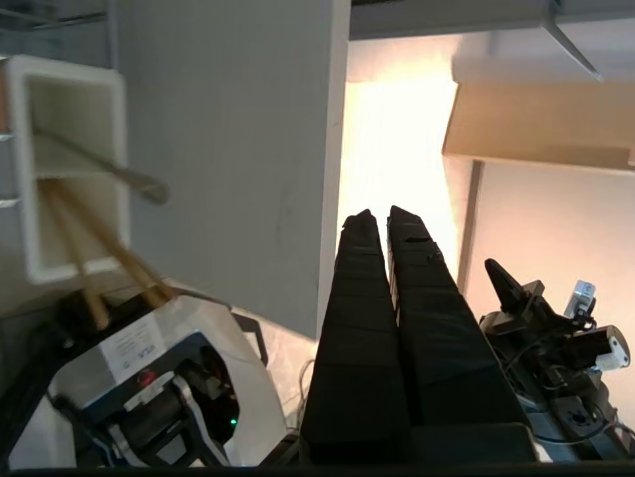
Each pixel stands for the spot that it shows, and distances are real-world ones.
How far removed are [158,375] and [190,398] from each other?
137 mm

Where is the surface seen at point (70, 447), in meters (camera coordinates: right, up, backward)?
(-0.403, -0.341, -0.713)

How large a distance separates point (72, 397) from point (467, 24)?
2.588ft

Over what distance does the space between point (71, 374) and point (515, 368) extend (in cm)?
67.8

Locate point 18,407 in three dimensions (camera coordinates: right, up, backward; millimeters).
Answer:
(-468, -266, -691)

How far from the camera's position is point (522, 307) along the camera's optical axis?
0.57m

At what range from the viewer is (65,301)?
0.90m

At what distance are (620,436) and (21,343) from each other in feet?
3.44

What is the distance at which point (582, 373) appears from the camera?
549 millimetres

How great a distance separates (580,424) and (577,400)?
0.04 m

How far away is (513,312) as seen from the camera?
0.58 metres

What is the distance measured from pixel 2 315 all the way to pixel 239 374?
1.561 feet

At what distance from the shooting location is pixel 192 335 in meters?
0.87

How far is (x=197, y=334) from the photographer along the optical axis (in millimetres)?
876

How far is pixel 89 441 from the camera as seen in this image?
0.75 meters

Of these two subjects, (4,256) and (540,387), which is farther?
(4,256)

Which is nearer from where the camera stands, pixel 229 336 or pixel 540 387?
pixel 540 387

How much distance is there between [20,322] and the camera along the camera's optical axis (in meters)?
0.88

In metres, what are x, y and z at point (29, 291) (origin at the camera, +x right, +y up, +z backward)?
(-0.577, -0.107, -0.885)

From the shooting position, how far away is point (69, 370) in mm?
694
